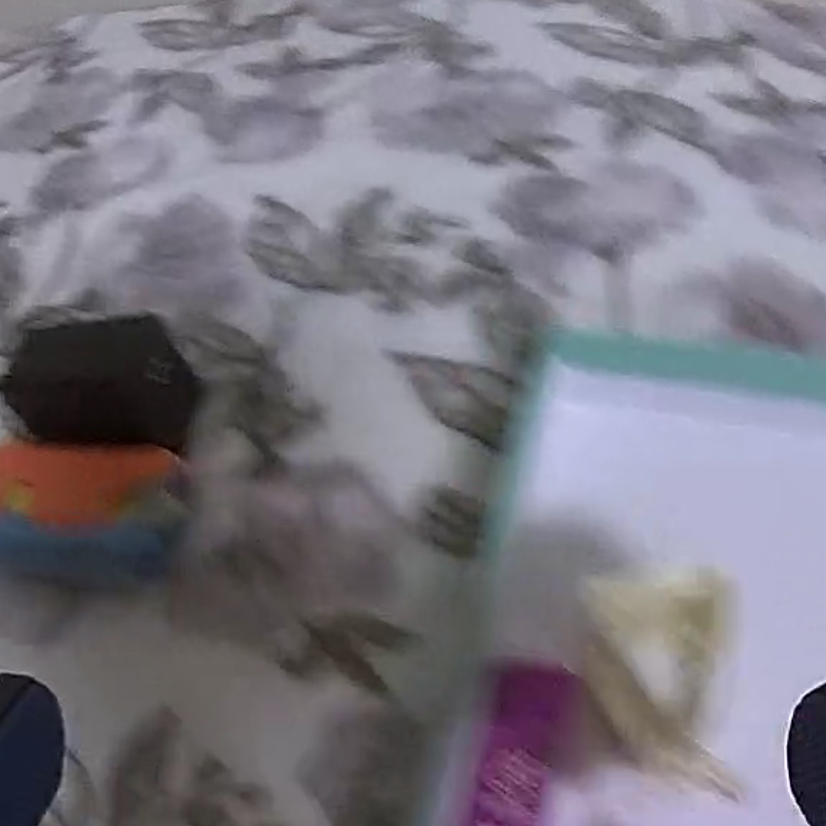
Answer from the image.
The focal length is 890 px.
1. is the block at (69,516) down or up from the cube at (105,379) in the frame
[A] up
[B] down
[B] down
2. Would the robot find the cube at (105,379) narrow enough for its fingers, which open to 1 inch?
[A] No
[B] Yes
[A] No
3. Moving the purple strip toward the block at (69,516): is that a move to the left or to the right in this view?
[A] right
[B] left
[B] left
4. From the camera's view, compared with the purple strip, is the cube at (105,379) right or left?
[A] right
[B] left
[B] left
5. Take the purple strip as the reference point: in the frame, is the block at (69,516) up or down from it?
[A] up
[B] down
[A] up
